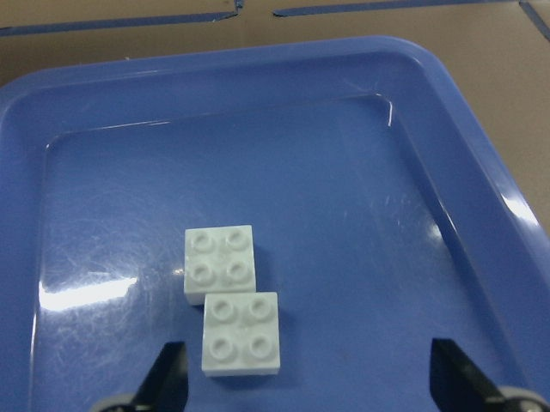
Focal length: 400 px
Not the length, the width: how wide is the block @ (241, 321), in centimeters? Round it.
Approx. 3 centimeters

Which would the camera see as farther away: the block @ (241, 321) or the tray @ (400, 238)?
The tray

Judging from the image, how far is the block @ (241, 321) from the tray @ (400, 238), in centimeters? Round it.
Approx. 10 centimeters

